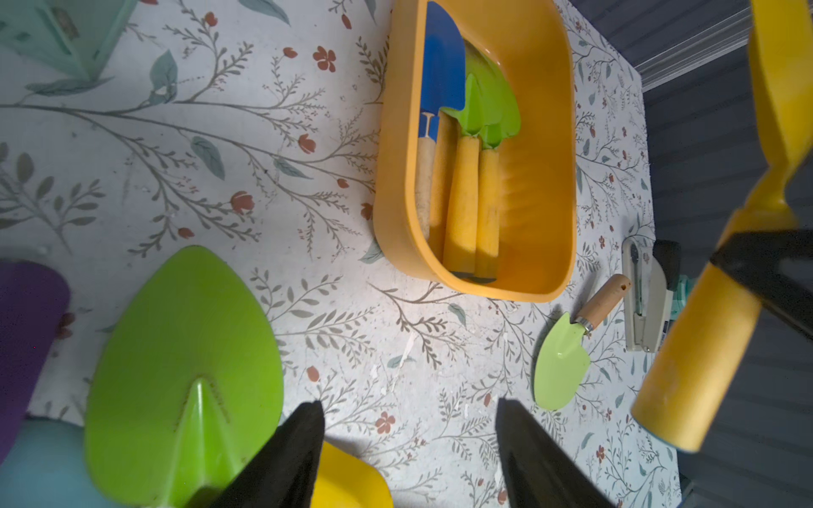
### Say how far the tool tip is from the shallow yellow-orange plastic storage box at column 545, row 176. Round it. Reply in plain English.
The shallow yellow-orange plastic storage box at column 545, row 176 lies roughly 9 in from the fingertips.

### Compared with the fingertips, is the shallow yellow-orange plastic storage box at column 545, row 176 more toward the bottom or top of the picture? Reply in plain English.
The shallow yellow-orange plastic storage box at column 545, row 176 is closer to the top edge than the fingertips.

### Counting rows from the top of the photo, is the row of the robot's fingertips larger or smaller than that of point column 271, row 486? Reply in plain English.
The row number is smaller for the robot's fingertips.

